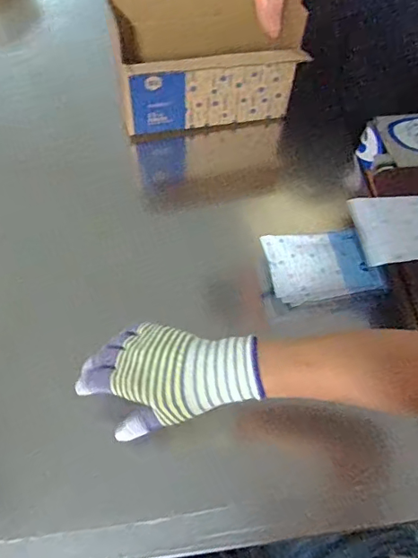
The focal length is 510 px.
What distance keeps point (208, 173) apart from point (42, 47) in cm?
61.3

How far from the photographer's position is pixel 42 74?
1.21 meters

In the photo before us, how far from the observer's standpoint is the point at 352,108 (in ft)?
2.40

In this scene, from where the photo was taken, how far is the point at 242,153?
838mm

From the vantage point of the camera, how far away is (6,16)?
1.12m

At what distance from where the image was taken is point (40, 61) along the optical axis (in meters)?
1.20

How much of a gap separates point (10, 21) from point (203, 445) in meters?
1.03

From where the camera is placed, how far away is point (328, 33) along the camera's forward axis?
0.69m

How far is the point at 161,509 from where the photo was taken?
138.1cm

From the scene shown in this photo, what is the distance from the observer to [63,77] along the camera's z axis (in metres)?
1.21

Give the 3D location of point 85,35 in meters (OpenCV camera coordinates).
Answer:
(-0.284, -0.561, 1.129)

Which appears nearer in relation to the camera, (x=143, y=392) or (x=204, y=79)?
(x=143, y=392)

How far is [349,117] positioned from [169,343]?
1.565 feet

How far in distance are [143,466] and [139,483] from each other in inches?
1.65

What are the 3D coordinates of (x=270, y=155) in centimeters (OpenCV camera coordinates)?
(10.5, -21.2, 85.4)

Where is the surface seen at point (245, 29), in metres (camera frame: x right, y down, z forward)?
(0.051, -0.354, 0.695)

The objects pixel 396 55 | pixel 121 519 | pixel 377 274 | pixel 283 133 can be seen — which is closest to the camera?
pixel 377 274

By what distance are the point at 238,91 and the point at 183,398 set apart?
459mm

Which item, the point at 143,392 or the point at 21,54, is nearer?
the point at 143,392

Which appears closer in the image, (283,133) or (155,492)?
(283,133)

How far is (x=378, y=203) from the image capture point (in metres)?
0.58

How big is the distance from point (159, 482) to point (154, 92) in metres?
1.08

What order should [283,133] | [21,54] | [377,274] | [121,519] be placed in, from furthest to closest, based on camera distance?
[121,519]
[21,54]
[283,133]
[377,274]
